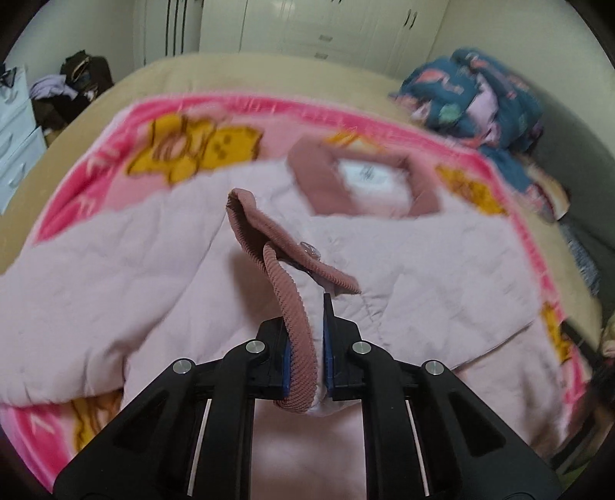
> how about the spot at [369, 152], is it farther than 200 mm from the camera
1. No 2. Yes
2. Yes
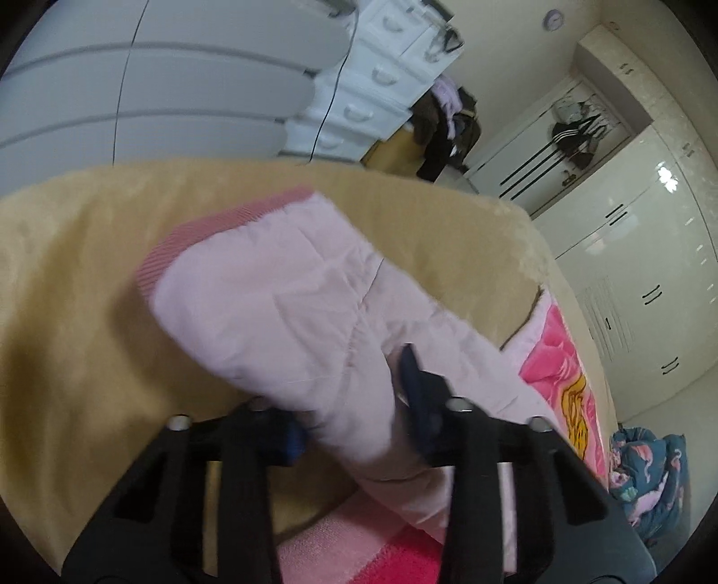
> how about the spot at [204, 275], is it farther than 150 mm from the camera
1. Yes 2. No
2. No
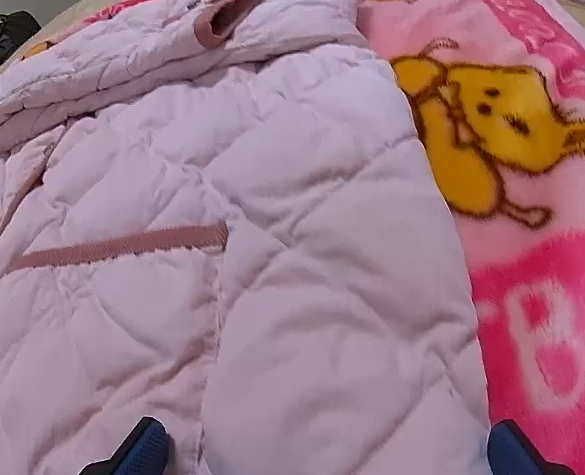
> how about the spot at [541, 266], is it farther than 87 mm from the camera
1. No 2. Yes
2. Yes
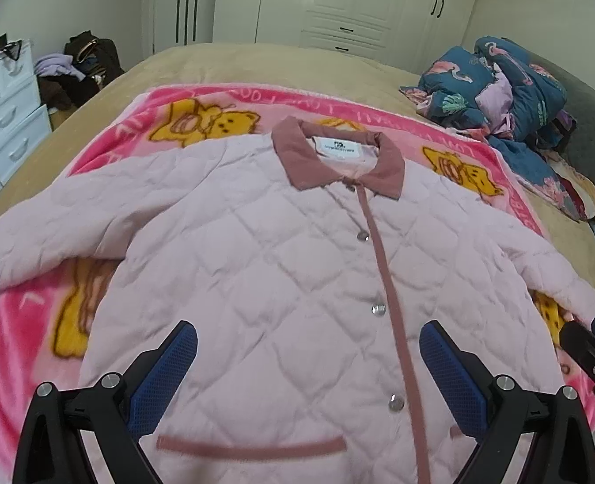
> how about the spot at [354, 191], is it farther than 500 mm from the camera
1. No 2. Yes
1. No
